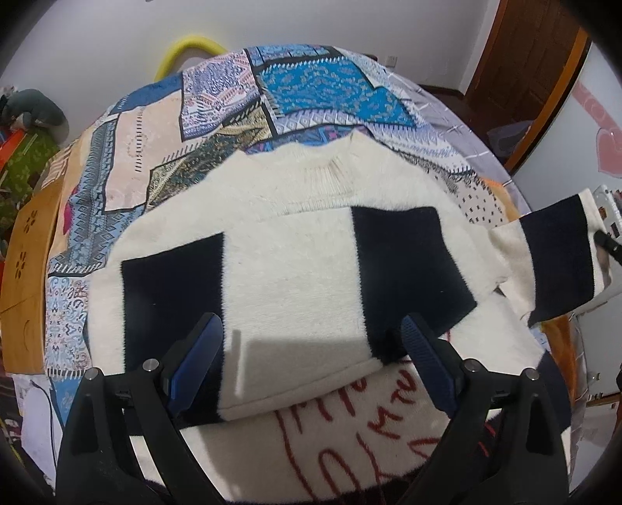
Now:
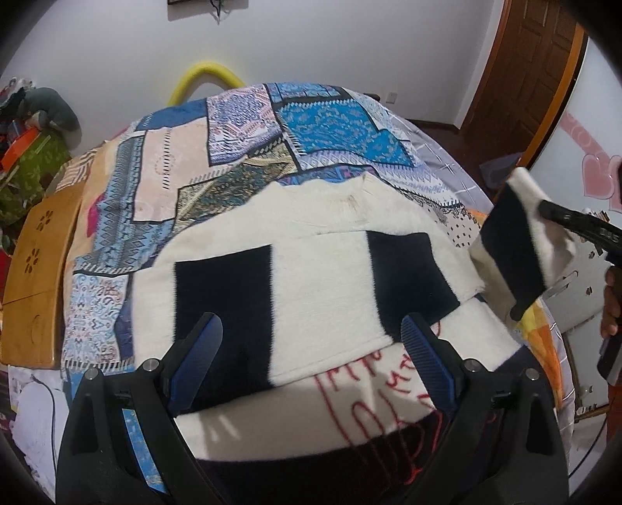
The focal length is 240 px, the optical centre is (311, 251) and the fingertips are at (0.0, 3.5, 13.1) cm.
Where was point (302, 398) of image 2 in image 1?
[258, 438]
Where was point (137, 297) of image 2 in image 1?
[91, 303]
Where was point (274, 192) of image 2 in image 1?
[237, 163]
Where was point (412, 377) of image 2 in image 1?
[406, 415]
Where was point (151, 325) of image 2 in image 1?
[104, 335]
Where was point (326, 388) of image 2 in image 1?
[288, 428]
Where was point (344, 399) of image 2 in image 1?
[310, 444]
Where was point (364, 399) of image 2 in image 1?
[337, 446]
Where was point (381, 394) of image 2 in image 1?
[359, 439]
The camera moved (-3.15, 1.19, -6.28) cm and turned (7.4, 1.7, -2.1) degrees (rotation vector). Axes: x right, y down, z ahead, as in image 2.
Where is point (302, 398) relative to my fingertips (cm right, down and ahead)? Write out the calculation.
Match in image 1: (258, 438)
Lens distortion: too large to triangulate
Depth by eye ≈ 15.3 cm
Right of the camera ≈ -0.6 cm
Down from the camera ≈ 10.9 cm
From the fingertips = (right, down, depth) − fingertips = (-0.6, 10.9, 15.3) − (0.0, 3.5, 13.1) = (-0.6, 7.4, 2.2) cm
Between the fingers? no
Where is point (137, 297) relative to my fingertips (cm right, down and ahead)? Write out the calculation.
Match in image 1: (91, 303)
Lens distortion: too large to triangulate
Depth by eye ≈ 20.1 cm
Right of the camera ≈ -18.4 cm
Down from the camera ≈ 4.9 cm
From the fingertips = (right, down, depth) − fingertips = (-18.4, 4.9, 20.1) − (0.0, 3.5, 13.1) = (-18.4, 1.4, 7.0) cm
Between the fingers? no
